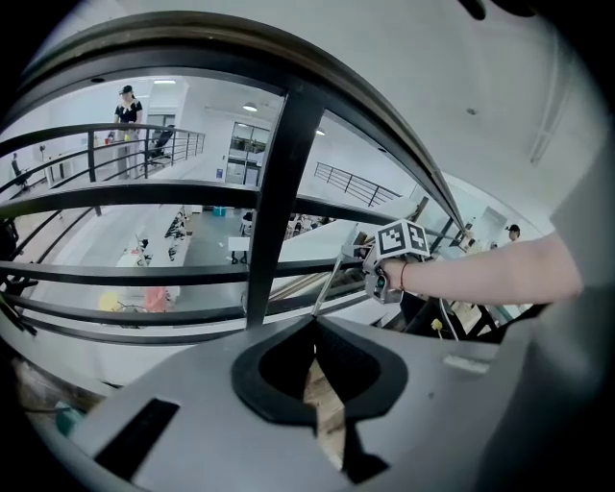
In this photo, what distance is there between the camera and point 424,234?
0.844 ft

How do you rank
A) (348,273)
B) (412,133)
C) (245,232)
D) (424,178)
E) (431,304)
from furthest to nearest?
(245,232)
(348,273)
(431,304)
(424,178)
(412,133)

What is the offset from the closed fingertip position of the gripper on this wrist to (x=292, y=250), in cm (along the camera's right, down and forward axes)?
(-26.8, 2.1, 209.8)

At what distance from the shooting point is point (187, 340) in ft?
1.247

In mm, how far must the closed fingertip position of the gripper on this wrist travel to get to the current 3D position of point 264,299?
298

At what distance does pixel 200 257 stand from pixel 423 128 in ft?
16.234

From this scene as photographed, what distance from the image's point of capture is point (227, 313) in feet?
1.238

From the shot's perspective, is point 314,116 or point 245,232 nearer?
point 314,116

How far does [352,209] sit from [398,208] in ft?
12.040

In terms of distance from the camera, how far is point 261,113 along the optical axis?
4.030 metres

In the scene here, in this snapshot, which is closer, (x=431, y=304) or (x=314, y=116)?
(x=314, y=116)

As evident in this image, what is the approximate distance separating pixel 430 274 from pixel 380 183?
5.276 meters

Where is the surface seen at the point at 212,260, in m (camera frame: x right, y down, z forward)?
(-2.833, 0.453, 3.789)

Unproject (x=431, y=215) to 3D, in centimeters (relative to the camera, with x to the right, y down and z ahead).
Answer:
(358.8, -87.5, 348.4)

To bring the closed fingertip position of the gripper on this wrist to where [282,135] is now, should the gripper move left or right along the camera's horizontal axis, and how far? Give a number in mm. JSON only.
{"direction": "left", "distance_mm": 45}

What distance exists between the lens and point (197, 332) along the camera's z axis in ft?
1.372

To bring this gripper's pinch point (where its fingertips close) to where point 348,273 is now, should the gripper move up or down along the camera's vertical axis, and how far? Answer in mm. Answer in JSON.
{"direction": "down", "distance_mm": 656}

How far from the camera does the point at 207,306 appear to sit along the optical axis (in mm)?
3092

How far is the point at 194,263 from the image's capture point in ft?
11.351

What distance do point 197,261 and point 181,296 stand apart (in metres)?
1.060

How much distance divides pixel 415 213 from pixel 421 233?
4516mm

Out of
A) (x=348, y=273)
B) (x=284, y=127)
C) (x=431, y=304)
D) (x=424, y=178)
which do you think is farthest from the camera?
(x=348, y=273)

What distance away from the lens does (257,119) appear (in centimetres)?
420.3

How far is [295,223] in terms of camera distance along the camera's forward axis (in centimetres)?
556.8

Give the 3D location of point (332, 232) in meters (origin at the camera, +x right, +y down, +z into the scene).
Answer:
(0.424, -0.244, 2.603)

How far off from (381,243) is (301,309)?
37.0 centimetres

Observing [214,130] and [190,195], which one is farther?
[214,130]
